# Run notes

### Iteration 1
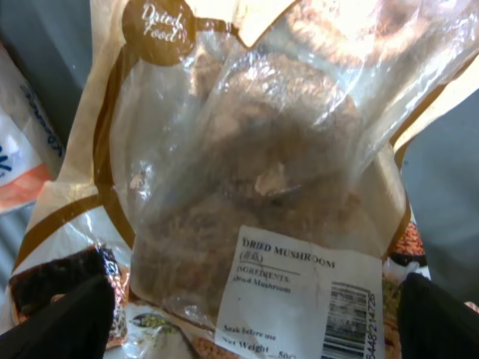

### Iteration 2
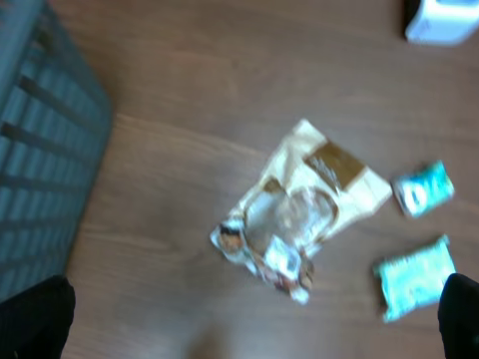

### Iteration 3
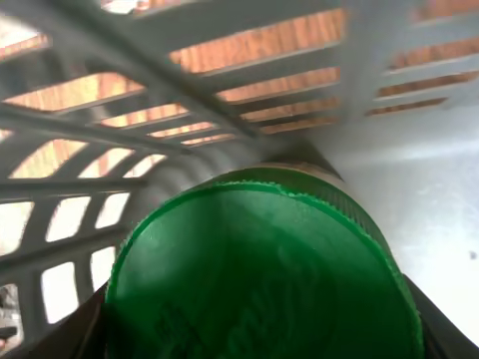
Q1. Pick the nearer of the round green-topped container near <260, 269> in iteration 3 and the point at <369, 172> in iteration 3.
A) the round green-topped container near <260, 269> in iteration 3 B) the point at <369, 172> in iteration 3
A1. A

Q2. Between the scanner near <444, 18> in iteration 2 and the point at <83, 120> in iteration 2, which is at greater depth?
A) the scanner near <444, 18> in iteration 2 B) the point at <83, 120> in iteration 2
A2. A


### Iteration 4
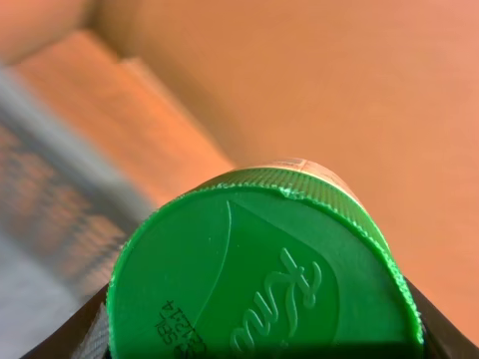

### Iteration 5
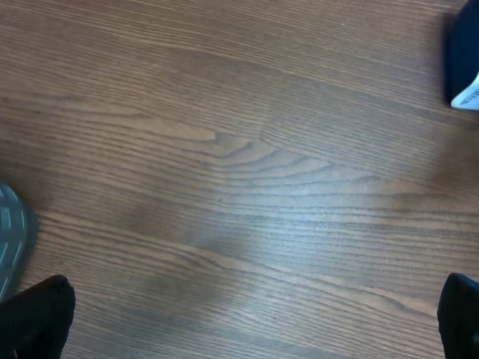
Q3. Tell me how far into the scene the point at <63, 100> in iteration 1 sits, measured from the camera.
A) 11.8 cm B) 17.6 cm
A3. A

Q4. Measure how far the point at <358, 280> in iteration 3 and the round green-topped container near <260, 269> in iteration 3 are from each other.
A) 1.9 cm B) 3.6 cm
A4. A

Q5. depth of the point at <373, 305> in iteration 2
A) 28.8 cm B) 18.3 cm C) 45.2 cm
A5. C

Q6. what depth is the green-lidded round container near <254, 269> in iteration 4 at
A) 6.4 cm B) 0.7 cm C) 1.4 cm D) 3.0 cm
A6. A

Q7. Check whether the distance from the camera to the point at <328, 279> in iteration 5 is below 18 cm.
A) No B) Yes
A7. A

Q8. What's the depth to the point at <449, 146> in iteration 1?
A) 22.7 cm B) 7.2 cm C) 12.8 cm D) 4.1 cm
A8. C

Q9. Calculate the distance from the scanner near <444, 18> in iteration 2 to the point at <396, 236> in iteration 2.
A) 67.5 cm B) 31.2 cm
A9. B

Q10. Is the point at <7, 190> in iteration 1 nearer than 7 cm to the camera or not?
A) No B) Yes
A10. A

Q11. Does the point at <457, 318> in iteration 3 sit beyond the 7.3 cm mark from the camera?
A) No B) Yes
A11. B

